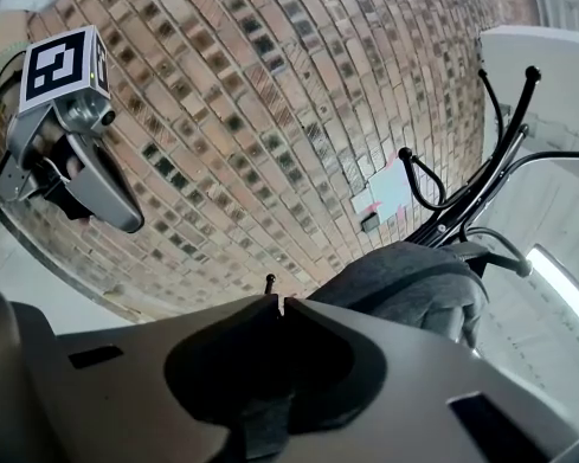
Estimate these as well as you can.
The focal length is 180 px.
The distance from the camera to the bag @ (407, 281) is 10.9 cm.
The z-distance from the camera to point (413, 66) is 40.2 cm.
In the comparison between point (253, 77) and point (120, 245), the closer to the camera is point (253, 77).
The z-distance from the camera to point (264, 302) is 10.3 cm.
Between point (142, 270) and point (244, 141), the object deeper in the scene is point (142, 270).
